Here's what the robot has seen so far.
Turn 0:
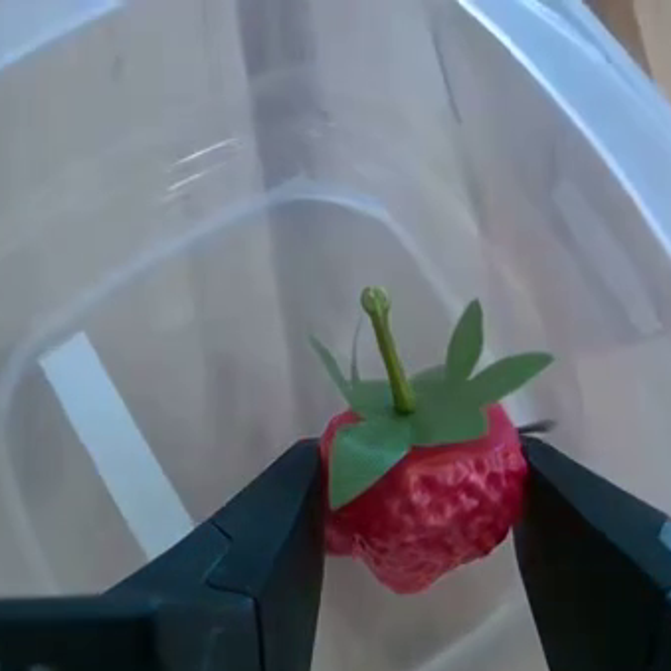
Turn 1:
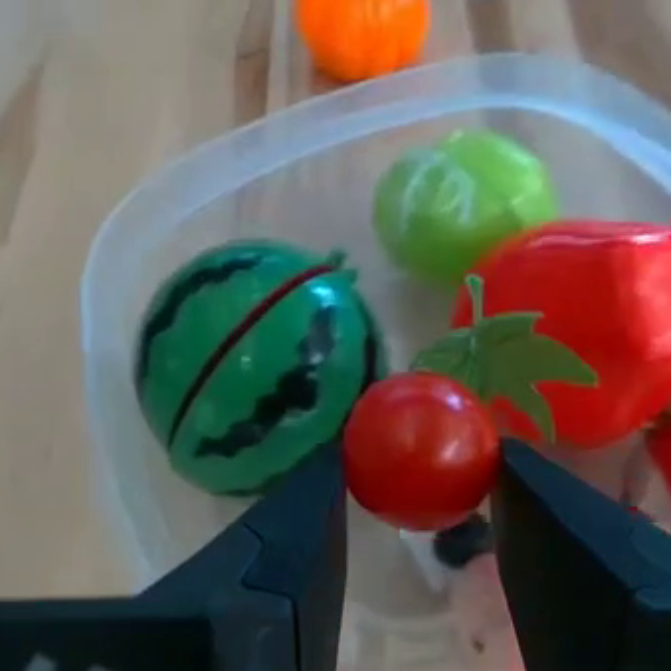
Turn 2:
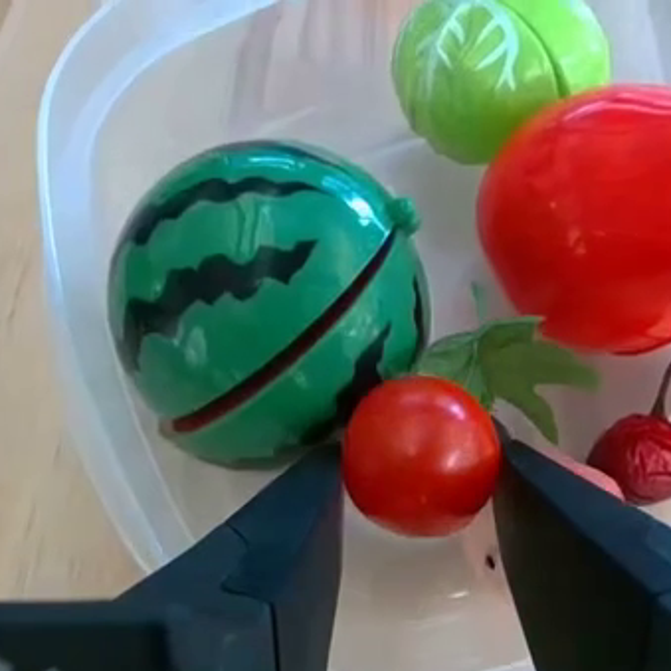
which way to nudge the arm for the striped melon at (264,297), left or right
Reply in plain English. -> With respect to the fingers, the striped melon at (264,297) is located on the left.
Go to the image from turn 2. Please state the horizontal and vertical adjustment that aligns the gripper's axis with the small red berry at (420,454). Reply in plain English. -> To face the small red berry at (420,454) head-on, the hand should translate 0.1 inches to the left and 0.4 inches up.
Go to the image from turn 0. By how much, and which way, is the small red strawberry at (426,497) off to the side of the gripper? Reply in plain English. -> The arm's lateral step to align the jaws with the small red strawberry at (426,497) is 0.1 inches to the left.
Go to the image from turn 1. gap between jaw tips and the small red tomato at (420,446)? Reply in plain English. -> The distance separating the small red tomato at (420,446) from the fingertips is 0.7 inches.
